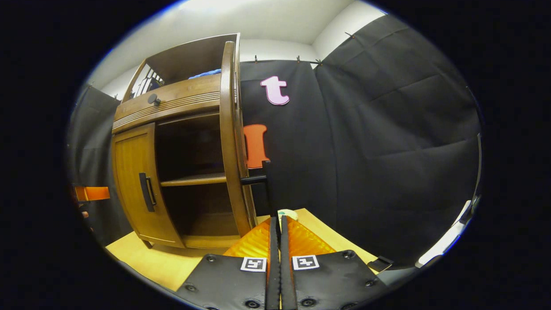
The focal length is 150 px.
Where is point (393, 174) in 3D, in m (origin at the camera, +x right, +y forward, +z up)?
(0.653, 0.576, -0.122)

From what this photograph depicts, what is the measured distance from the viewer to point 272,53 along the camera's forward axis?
1694 mm

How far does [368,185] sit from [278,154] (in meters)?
0.69

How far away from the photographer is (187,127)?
49.6 cm

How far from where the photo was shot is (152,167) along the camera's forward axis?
33.2 cm

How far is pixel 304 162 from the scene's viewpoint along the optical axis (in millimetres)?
1070

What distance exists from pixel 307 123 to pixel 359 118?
413mm

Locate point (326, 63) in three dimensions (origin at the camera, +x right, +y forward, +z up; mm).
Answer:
(497, 1029, 1004)

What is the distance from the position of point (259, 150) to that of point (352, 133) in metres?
0.69

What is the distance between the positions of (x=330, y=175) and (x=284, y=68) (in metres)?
1.18

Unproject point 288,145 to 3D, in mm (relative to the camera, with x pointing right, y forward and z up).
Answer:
(98, 1066, 84)

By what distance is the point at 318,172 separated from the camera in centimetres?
107.3

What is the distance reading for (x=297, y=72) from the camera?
3.751 ft

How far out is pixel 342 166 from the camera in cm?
101.1

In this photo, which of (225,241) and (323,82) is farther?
(323,82)

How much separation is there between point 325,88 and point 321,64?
352 mm

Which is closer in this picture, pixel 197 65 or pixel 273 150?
pixel 197 65

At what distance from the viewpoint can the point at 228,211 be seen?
2.511 ft

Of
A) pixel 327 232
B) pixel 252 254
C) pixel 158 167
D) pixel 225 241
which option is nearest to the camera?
pixel 252 254

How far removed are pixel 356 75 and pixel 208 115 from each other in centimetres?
101.7

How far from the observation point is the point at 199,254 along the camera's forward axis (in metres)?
0.35

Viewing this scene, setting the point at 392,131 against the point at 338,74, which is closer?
the point at 392,131

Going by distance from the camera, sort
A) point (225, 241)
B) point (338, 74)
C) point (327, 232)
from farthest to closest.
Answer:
point (338, 74) > point (327, 232) > point (225, 241)
